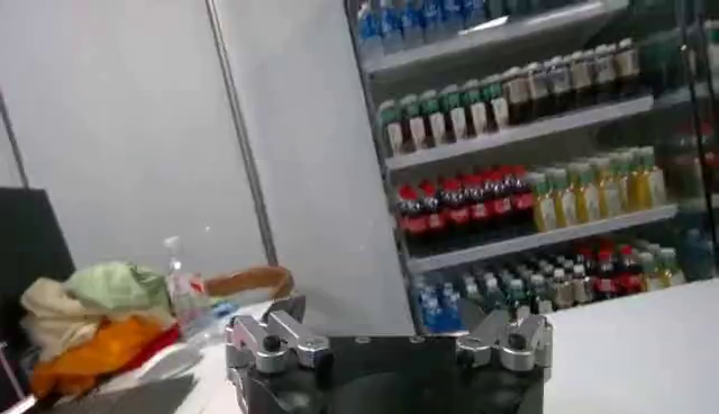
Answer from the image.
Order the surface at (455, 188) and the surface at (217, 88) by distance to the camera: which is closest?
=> The surface at (455, 188)
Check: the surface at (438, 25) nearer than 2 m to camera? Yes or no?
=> Yes
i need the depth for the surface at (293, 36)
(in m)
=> 1.77 m
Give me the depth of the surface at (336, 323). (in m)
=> 1.91 m
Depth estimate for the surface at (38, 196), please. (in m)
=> 0.88 m
